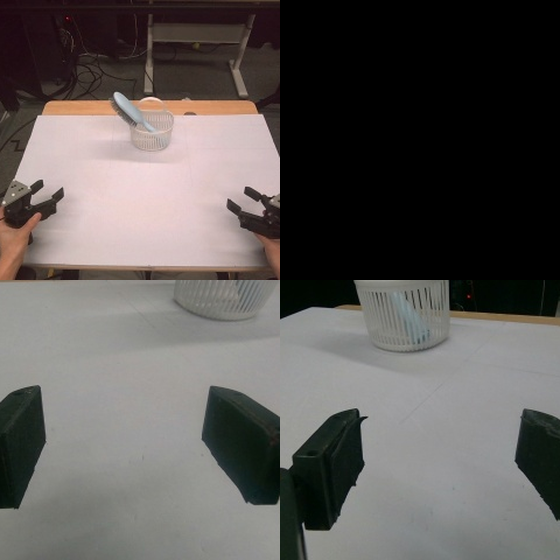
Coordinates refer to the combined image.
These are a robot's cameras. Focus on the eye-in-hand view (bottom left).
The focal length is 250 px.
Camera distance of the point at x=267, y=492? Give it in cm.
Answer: ~8.6 cm.
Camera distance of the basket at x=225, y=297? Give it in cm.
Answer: ~31.7 cm.
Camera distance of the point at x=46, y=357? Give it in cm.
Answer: ~22.2 cm.
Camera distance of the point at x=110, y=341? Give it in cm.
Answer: ~26.1 cm.
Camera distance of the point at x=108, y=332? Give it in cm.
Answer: ~27.2 cm.
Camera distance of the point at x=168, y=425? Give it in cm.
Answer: ~19.4 cm.
